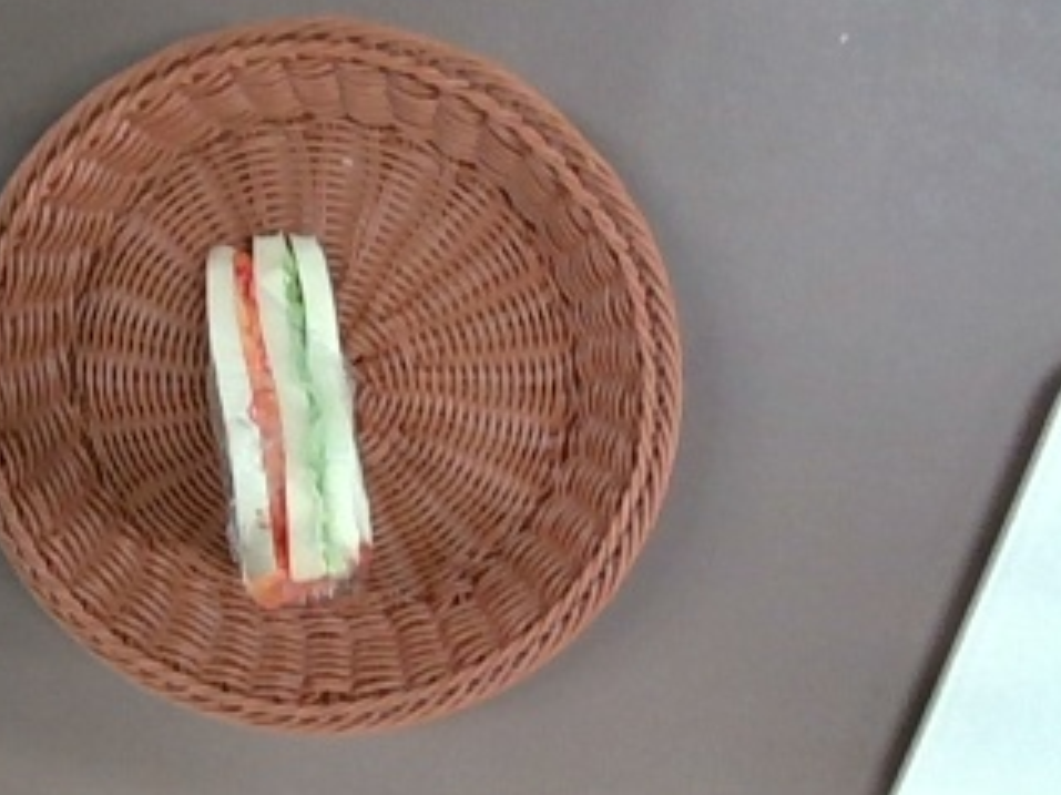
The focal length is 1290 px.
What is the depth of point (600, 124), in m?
0.54
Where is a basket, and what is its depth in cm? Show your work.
Pixel: (513, 274)
Endpoints: (317, 21), (317, 730)
Span in the image = 730 - 21 = 709 px
Physical span ≈ 28.9 cm
Depth = focal length * physical span / span in the image = 1290 * 28.9 / 709 = 52.6 cm
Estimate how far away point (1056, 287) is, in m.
0.55
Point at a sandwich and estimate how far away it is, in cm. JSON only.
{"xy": [287, 417], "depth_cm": 48.0}
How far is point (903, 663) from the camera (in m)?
0.59
